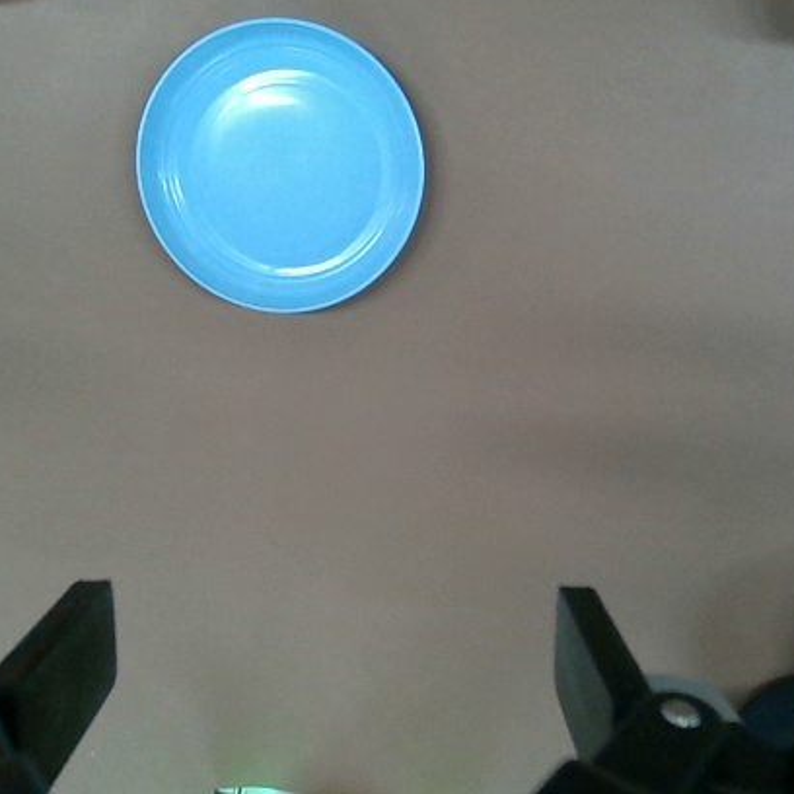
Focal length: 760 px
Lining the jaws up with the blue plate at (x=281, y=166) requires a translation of 0.064 metres to the left and 0.132 metres up.
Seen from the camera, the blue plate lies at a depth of 0.532 metres.
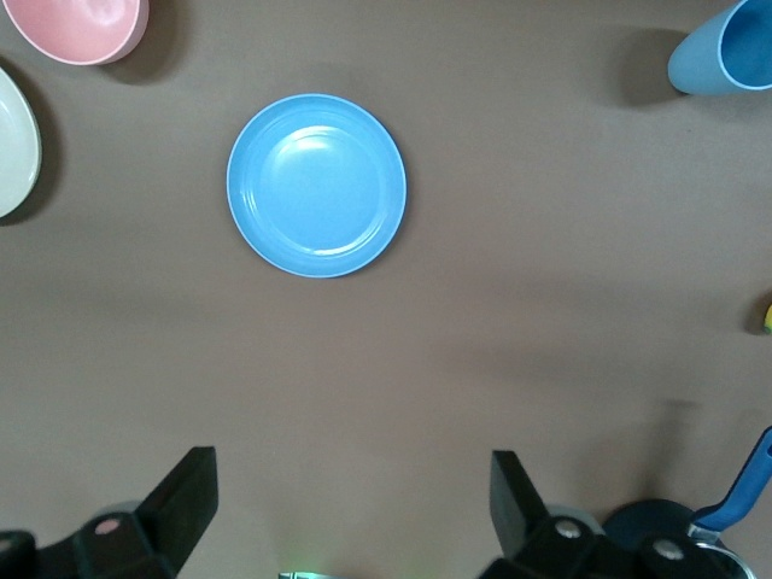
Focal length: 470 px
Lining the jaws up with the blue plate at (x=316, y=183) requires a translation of 0.068 metres to the left and 0.138 metres up.
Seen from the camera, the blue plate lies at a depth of 0.528 metres.
